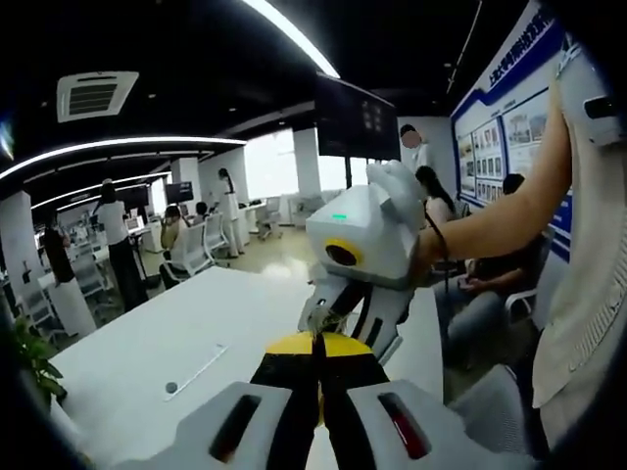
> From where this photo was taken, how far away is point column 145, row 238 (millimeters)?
4417mm from the camera.
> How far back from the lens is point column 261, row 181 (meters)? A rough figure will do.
5.41m from the camera.
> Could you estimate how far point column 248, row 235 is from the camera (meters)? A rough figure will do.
About 4.51m.
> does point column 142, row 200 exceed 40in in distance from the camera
yes
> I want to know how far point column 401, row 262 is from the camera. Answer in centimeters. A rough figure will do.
Around 12cm.
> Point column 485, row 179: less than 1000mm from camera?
no
